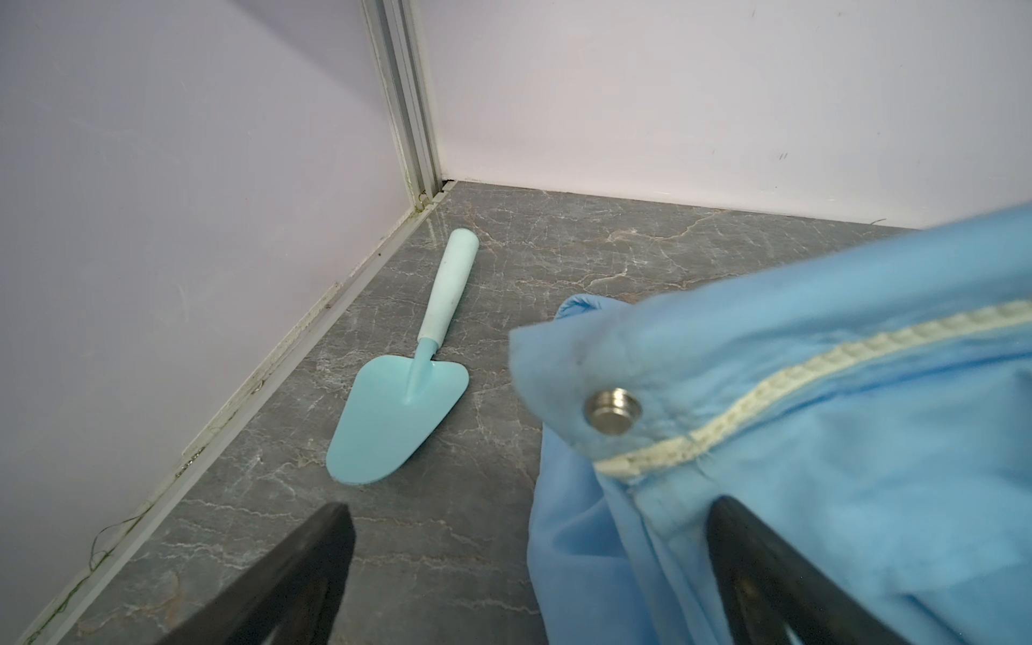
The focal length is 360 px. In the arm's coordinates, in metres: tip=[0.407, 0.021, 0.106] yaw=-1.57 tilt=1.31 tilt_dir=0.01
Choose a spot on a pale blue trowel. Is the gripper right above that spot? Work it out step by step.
Pale blue trowel: at (402, 379)
Spot straight below the gripper: (526, 617)
Offset right in the picture: about -0.080 m
Offset up in the picture: about 0.117 m
Picture right, in the arm's axes = (cos(yaw), sin(yaw)) = (cos(-1.57), sin(-1.57)) = (0.001, -1.000)
Picture up, in the arm's axes = (-sin(yaw), cos(yaw)) = (1.000, 0.001)
Move = offset right * picture right + offset up * picture up = -0.080 * (0.001, -1.000) + 0.117 * (1.000, 0.001) = (0.117, 0.080) m
New position = tip + move = (0.407, 0.021) + (0.117, 0.080) = (0.524, 0.101) m
Distance to move = sqrt(0.117^2 + 0.080^2) = 0.142 m
Lined up (within 0.02 m)? 0.142 >= 0.02, so no
